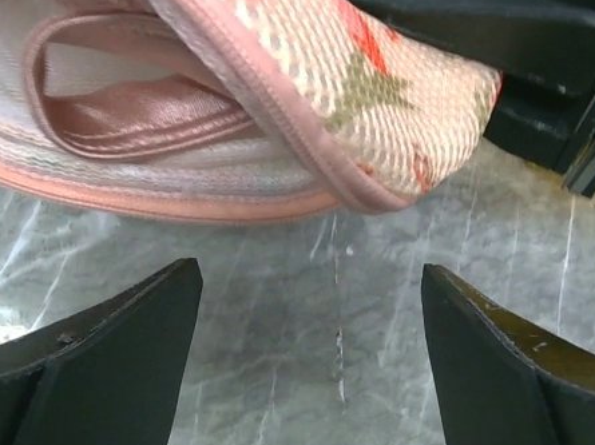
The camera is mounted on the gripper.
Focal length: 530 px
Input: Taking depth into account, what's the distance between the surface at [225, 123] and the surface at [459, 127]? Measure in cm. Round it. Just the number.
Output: 5
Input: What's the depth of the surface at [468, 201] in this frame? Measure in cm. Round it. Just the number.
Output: 32
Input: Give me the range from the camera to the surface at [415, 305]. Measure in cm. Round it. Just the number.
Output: 28
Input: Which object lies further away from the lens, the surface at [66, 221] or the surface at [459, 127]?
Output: surface at [66, 221]
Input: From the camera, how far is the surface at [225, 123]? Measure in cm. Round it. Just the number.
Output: 10
